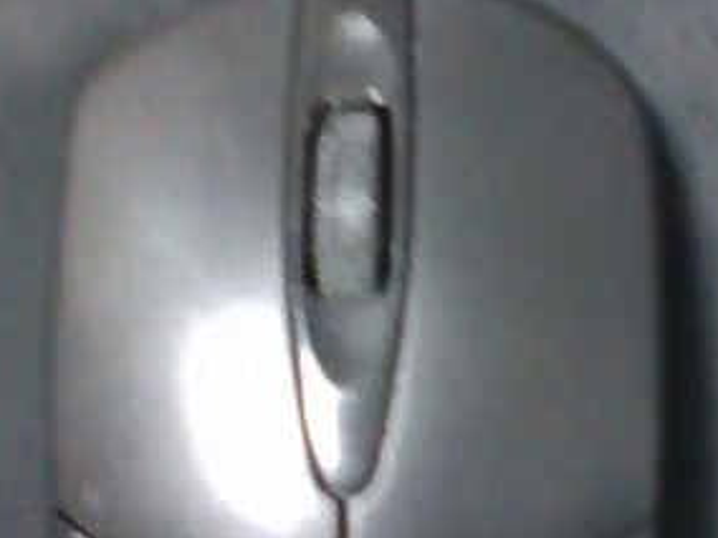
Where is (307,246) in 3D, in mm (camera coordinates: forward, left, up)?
(136, 5, 2)

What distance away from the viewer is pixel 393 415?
0.432ft

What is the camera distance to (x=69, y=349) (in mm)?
140

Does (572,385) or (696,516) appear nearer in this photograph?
(572,385)

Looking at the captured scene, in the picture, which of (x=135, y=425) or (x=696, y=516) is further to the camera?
(x=696, y=516)

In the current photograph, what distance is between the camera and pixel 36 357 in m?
0.172

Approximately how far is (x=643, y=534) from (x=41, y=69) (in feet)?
0.270

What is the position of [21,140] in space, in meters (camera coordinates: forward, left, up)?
(0.170, 0.037, 0.014)

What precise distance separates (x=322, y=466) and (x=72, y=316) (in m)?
0.028

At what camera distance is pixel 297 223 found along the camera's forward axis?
136mm

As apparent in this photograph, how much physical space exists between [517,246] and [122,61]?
0.043 meters

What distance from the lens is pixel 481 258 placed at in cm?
13.5

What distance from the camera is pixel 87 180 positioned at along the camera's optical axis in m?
0.143

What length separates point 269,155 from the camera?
0.138 meters

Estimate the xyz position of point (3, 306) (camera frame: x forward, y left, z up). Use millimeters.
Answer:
(171, 39, -4)

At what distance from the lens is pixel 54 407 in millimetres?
141

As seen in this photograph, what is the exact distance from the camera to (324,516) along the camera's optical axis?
0.131 meters

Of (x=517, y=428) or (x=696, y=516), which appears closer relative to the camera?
(x=517, y=428)

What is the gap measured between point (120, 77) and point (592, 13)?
5.0 cm

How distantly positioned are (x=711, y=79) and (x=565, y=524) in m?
0.054
